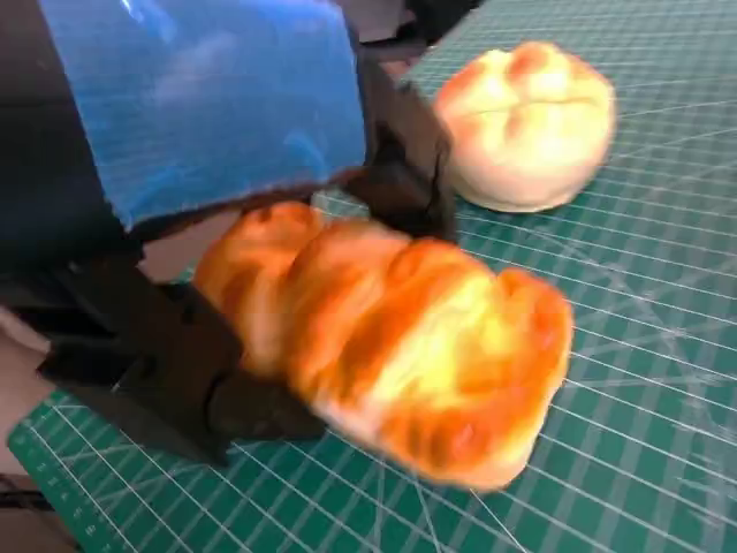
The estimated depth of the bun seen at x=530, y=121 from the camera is 6.5 in.
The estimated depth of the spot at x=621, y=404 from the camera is 4.9 in.
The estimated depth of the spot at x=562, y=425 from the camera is 4.9 in.
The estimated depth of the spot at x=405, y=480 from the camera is 4.9 in.
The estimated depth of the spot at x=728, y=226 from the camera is 6.2 in.
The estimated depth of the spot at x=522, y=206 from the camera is 7.1 in.
